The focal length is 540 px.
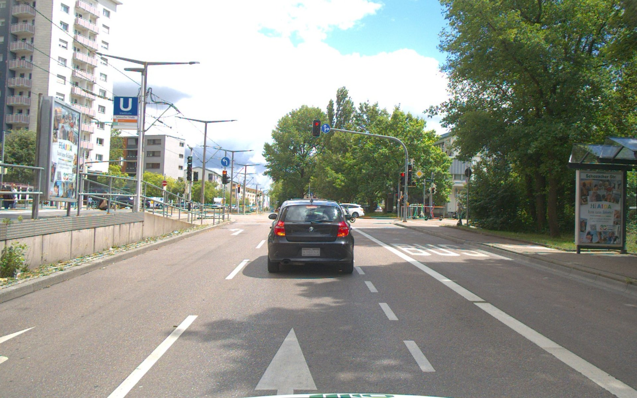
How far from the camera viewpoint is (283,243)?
33.4ft

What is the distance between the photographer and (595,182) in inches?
587

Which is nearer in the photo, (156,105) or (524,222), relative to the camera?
(524,222)

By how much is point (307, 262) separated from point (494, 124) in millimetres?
12572

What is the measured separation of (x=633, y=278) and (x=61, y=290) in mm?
9542

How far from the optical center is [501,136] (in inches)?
785

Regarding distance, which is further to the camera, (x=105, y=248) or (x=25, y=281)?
(x=105, y=248)

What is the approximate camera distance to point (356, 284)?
30.3 feet

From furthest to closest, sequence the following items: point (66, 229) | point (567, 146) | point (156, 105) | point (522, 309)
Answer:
point (156, 105) > point (567, 146) > point (66, 229) > point (522, 309)

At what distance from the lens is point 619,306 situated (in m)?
7.83

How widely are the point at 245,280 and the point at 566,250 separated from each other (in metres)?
10.2

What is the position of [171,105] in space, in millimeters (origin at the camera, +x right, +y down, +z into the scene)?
(-9791, -5497, 34372)

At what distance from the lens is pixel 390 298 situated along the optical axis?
8086 mm

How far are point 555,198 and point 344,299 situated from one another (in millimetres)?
19956

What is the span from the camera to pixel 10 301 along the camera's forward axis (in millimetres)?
7458

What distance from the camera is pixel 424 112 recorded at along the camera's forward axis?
2218 centimetres

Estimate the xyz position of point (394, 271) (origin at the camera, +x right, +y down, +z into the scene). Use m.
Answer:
(1.47, 1.49, 11.11)

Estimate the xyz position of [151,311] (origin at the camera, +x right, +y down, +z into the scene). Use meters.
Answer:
(-2.24, 1.43, 6.97)

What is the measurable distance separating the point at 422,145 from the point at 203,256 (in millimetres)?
50610

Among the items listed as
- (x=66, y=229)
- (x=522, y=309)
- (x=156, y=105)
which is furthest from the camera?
(x=156, y=105)

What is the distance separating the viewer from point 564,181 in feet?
67.0

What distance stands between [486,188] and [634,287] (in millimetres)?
17555

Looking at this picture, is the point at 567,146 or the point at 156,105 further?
the point at 156,105
